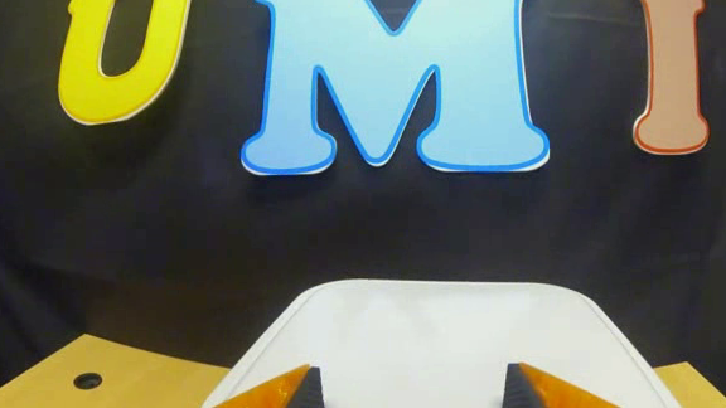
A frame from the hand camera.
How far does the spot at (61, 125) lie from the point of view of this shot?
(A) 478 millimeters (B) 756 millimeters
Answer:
(A) 478 millimeters
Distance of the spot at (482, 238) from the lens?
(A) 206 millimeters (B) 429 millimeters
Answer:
(B) 429 millimeters
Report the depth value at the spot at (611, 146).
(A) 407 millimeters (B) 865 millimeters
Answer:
(A) 407 millimeters
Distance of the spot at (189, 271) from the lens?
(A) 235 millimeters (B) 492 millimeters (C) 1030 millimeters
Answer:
(B) 492 millimeters
